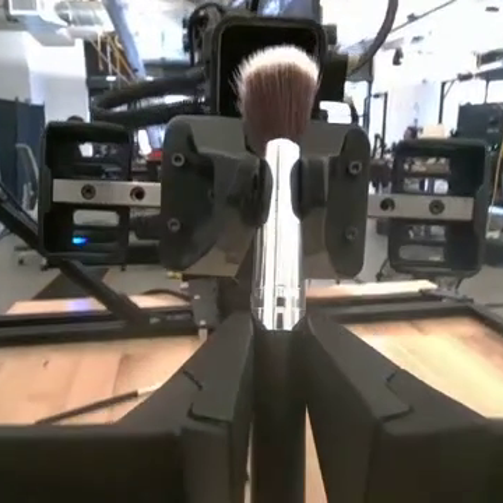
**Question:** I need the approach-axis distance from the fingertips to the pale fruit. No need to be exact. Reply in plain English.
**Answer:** I don't see a pale fruit.

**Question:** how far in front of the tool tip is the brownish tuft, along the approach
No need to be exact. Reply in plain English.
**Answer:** Looking down the gripper's axis, the fingertips are behind the brownish tuft by 4 cm.

